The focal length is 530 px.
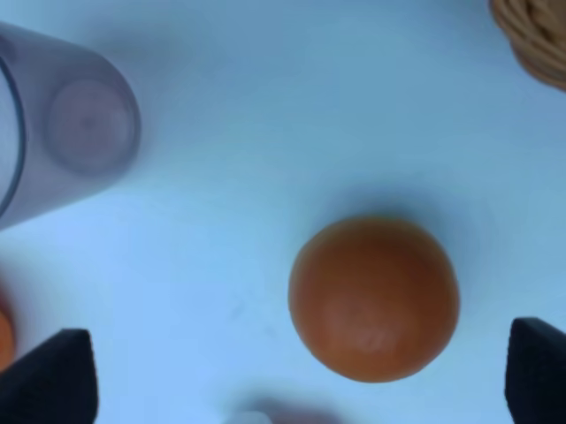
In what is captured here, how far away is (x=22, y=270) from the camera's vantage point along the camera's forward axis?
0.255 m

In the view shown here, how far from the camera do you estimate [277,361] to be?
0.246 meters

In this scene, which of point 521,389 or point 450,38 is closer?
point 521,389

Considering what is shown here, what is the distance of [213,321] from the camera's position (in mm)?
247

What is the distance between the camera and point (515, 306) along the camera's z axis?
220 millimetres

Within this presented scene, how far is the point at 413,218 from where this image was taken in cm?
22.8

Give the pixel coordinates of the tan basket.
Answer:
[535, 36]

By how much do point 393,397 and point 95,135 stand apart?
0.169 m

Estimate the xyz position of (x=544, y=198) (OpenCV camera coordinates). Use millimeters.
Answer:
(103, -7, 211)

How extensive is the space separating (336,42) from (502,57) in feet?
0.213

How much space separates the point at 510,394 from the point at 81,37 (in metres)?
0.214

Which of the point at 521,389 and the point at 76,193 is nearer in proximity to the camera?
the point at 521,389

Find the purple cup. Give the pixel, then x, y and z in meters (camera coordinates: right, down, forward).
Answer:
(62, 124), at (-0.064, -0.027, 0.157)

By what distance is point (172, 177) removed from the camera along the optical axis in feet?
0.783

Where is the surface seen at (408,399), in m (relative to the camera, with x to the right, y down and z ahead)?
(0.057, 0.083, 0.242)

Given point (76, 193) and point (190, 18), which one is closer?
point (76, 193)

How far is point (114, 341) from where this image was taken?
10.04 inches

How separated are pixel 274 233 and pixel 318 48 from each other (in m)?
0.081

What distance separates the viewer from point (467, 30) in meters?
0.210
